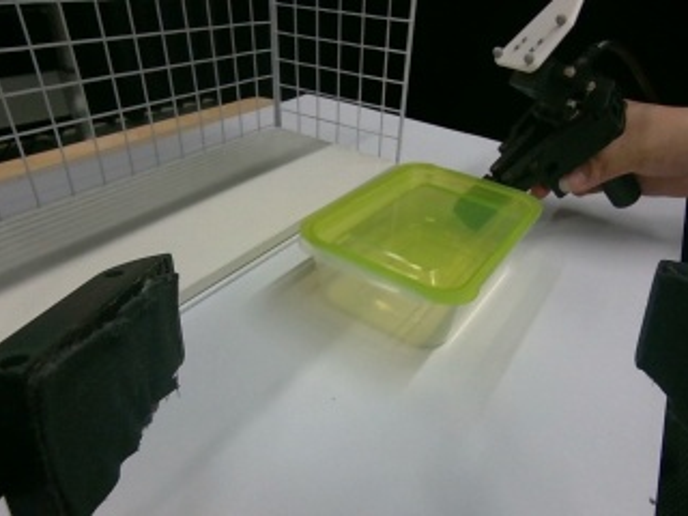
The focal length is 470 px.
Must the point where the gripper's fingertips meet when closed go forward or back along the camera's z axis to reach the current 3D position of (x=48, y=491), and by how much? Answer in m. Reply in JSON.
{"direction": "back", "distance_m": 0.055}

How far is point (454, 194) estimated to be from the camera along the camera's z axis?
0.36 metres

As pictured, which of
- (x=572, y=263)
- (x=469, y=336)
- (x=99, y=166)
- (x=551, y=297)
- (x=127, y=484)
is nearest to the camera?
(x=127, y=484)

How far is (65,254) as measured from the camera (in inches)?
11.86

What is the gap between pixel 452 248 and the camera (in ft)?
0.97

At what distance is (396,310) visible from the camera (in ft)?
0.88

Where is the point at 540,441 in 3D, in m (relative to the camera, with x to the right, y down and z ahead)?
(0.092, 0.086, 0.214)

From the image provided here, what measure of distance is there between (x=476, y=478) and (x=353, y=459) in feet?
0.17

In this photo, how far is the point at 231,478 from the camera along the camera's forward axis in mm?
195

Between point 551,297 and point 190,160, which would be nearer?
point 551,297

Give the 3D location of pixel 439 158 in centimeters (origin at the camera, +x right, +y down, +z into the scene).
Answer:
(10.6, -11.0, 51.0)

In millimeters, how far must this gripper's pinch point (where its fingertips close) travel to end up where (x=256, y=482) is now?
128

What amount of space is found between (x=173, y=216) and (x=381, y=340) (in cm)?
18.4

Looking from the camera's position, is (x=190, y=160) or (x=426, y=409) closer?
(x=426, y=409)

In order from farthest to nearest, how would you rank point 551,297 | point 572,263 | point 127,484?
point 572,263
point 551,297
point 127,484

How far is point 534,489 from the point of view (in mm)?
194

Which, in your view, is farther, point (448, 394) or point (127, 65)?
point (127, 65)

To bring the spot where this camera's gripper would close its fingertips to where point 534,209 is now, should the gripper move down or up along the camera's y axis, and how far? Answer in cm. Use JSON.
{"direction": "up", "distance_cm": 4.1}

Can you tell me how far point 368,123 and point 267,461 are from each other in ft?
1.57

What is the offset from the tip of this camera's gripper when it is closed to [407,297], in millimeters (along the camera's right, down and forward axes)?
(20, 14, 138)

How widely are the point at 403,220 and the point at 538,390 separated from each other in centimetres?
14.2

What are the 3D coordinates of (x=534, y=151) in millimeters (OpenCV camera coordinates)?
(142, -79, 340)

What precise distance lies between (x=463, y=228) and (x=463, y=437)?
14.9cm

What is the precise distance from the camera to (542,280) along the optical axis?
0.32m

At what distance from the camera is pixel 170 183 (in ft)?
1.28

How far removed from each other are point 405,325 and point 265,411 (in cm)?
9.1

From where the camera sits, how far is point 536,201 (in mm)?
328
